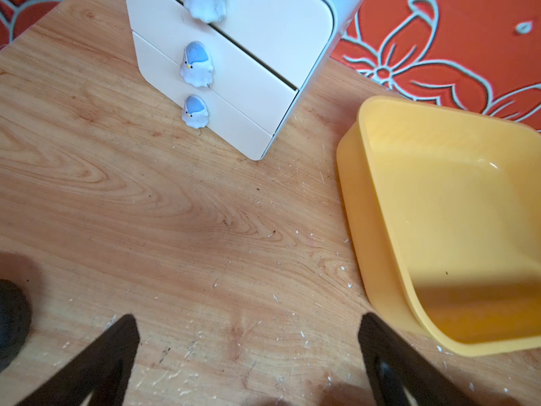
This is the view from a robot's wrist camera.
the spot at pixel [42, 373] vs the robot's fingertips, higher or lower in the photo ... lower
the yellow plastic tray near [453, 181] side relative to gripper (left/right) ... right
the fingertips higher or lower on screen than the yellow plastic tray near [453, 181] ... lower
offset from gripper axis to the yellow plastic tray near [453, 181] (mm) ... 308 to the right / 44 down
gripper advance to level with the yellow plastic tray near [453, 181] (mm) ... 247
